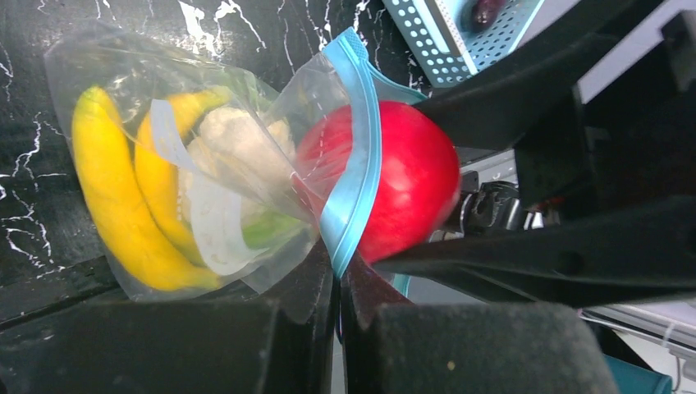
depth of the surface at x=528, y=64
In cm, please.
14.6 cm
So how far away from us is the surface at x=456, y=322 in this picture? In cm, please.
3.3 cm
the surface at x=382, y=43 or the surface at x=624, y=369 nearer to camera
the surface at x=382, y=43
Let me know the depth of the surface at x=415, y=71. In cm, please.
47.1 cm
